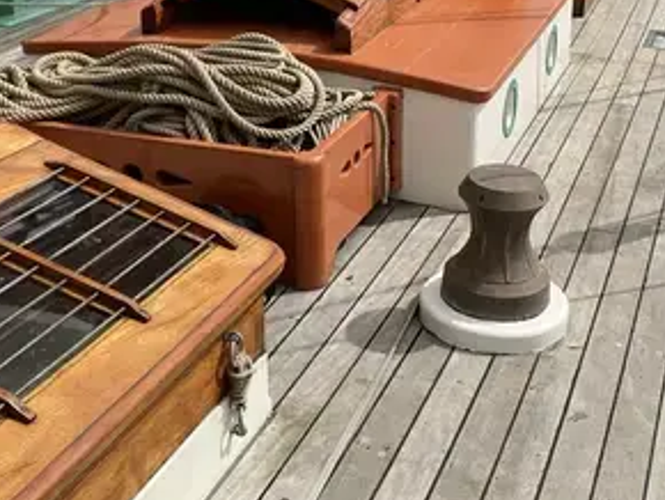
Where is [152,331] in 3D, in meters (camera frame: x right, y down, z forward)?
(-0.33, 0.15, 2.05)

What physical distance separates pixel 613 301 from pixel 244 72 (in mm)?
1236

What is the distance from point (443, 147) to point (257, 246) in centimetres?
127

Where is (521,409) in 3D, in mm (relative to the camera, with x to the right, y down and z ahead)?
(452, 377, 2617)

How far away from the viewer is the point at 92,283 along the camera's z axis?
213 centimetres

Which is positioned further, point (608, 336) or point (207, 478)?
point (608, 336)

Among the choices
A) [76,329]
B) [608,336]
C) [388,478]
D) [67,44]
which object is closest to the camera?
[76,329]

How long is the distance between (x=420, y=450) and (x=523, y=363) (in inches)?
17.3

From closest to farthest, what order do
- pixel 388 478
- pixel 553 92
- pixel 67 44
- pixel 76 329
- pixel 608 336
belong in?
pixel 76 329 < pixel 388 478 < pixel 608 336 < pixel 67 44 < pixel 553 92

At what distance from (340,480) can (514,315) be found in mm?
696

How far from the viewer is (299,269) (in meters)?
3.11

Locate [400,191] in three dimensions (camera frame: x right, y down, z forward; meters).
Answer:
(0.23, -0.20, 3.62)

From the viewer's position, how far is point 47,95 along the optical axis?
3.24 m

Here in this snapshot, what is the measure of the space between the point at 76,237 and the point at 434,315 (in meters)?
1.02

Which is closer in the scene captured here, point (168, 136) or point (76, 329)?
point (76, 329)

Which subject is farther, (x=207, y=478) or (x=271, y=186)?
(x=271, y=186)

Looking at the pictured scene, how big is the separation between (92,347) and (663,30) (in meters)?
4.29

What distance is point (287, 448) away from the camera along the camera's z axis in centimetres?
252

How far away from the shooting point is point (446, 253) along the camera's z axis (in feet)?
10.9

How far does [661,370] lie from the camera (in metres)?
2.74

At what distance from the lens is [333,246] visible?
125 inches

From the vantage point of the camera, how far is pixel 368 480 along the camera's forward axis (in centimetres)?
241

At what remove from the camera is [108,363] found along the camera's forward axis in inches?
76.9
